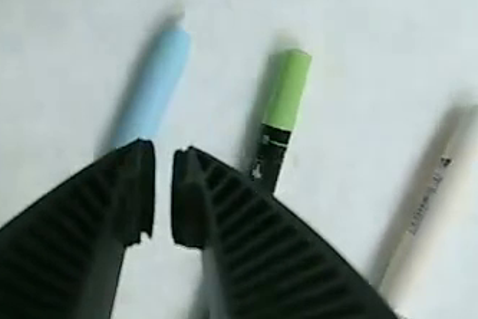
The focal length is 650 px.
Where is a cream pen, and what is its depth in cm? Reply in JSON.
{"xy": [448, 194], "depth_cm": 21.5}
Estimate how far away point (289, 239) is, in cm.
10.6
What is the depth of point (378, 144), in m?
0.216
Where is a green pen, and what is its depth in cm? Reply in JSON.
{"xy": [283, 99], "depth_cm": 20.4}
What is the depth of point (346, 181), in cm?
21.7
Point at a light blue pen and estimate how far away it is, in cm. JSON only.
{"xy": [154, 85], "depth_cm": 20.6}
